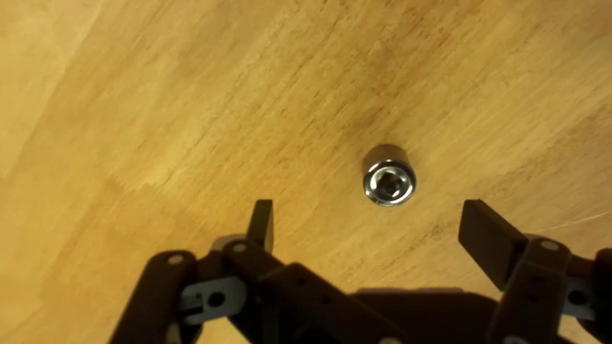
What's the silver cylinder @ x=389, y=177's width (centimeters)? ~2.6 cm
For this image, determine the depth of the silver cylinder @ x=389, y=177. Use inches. ~7.1 in
